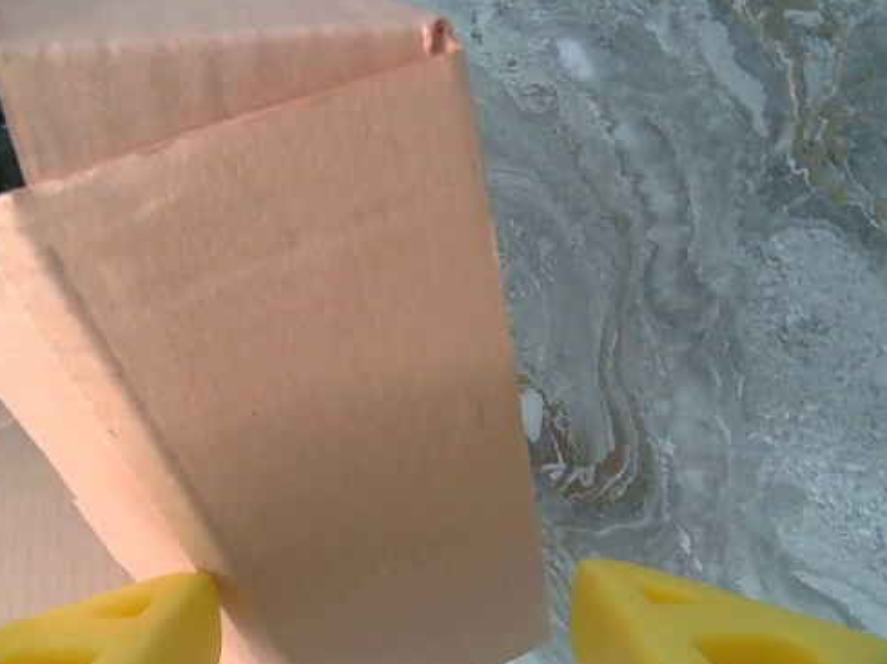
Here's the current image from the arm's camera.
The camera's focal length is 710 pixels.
In the tool frame, the paper box at pixel (231, 305) is offset from the fingertips by 1.6 centimeters to the left, 4.4 centimeters up and 0.5 centimeters back.
